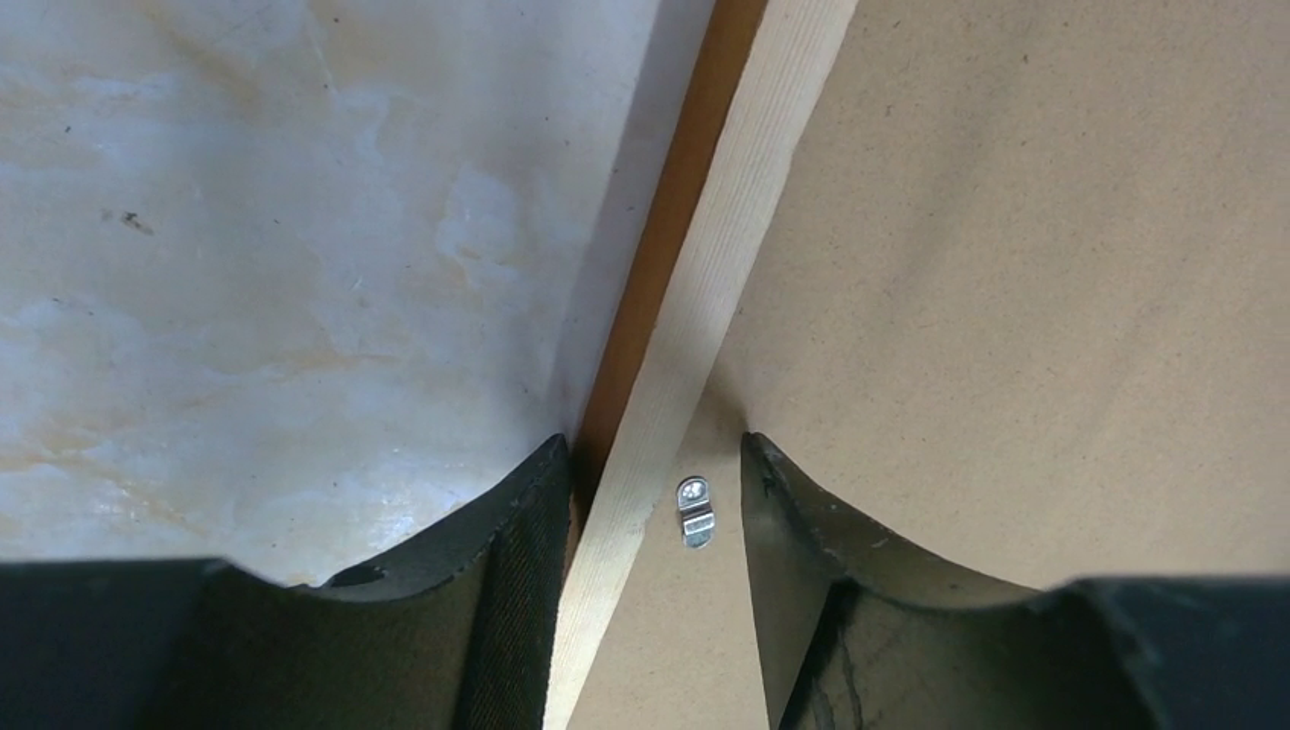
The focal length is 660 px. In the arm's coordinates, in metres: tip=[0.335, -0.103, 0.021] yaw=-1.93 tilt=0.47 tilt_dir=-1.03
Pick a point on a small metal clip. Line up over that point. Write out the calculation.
Small metal clip: at (691, 493)
Where the gripper would land: (656, 450)
Offset right in the picture ~ 0.011 m
Offset up in the picture ~ -0.018 m
Picture right, in the arm's axes = (cos(yaw), sin(yaw)) = (cos(-1.93), sin(-1.93)) = (-0.352, -0.936)
Picture up, in the arm's axes = (-sin(yaw), cos(yaw)) = (0.936, -0.352)
Move = offset right * picture right + offset up * picture up = 0.011 * (-0.352, -0.936) + (-0.018) * (0.936, -0.352) = (-0.021, -0.004) m
New position = tip + move = (0.335, -0.103) + (-0.021, -0.004) = (0.314, -0.107) m
Length of the move = sqrt((-0.021)**2 + (-0.004)**2) = 0.021 m
Lined up to begin with (within 0.02 m)? 0.021 >= 0.02, so no
